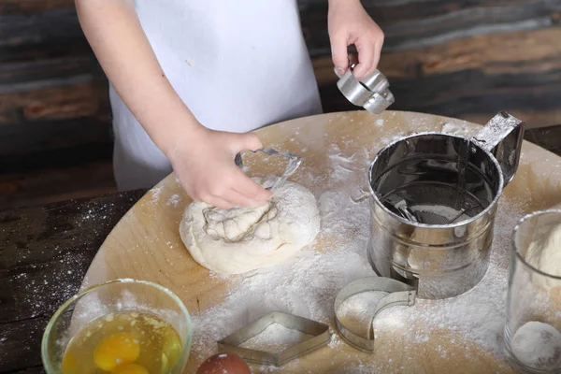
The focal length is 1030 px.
Q: What is the distance between the camera and the metal flour shaker?
A: approximately 797 mm
Q: Say which is nearer to the lens: the cookie cutter near (282, 354) or the spot at (284, 88).
A: the cookie cutter near (282, 354)
Q: If I'm looking through this camera, how far away is the spot at (413, 198)?
A: approximately 795 mm
Q: what is distance of the spot at (301, 308) to the camera
A: approximately 764 mm
Q: please estimate depth for the raw dough near (251, 230)
A: approximately 810 mm
Q: Give me the depth of the spot at (265, 17).
A: approximately 928 mm
Q: how far between the metal flour shaker near (440, 206) and the raw dough near (251, 230)
A: approximately 149 mm
